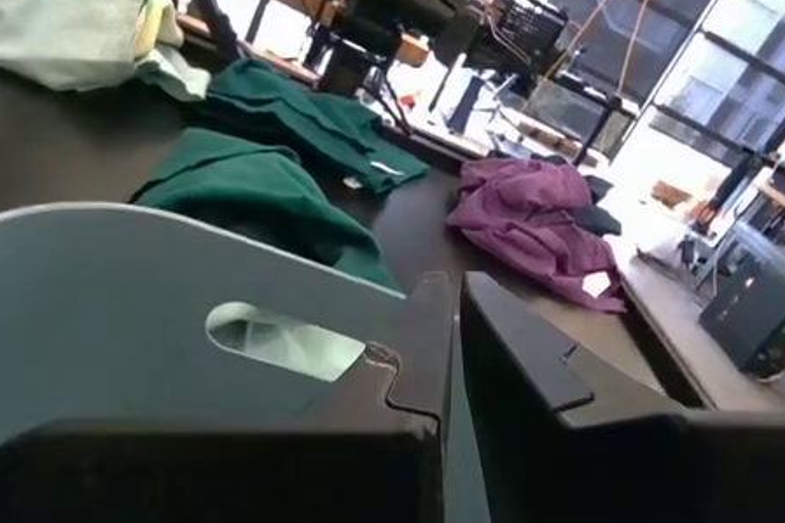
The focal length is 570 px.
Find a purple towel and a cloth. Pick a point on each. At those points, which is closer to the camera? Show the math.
Purple towel: pixel (521, 193), depth ≈ 61.1 cm
Cloth: pixel (62, 14), depth ≈ 48.2 cm
Depths: 48.2 < 61.1
Closer: cloth
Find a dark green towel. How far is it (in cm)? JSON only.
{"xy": [233, 182], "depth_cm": 28.6}
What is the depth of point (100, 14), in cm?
48.9
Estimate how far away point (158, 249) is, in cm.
18.3
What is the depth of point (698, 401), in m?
0.487
